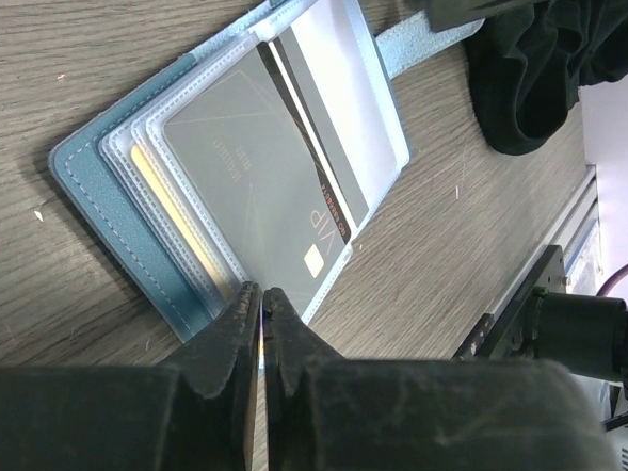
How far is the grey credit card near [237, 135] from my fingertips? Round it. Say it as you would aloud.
five centimetres
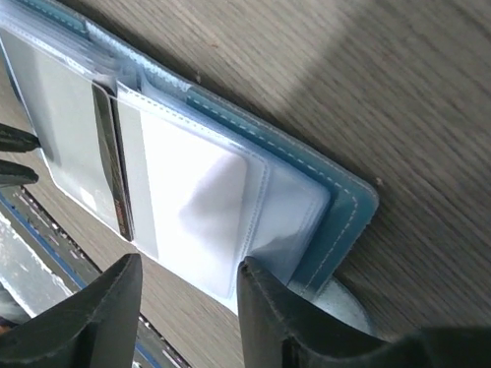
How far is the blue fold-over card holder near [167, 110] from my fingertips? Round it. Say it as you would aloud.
six centimetres
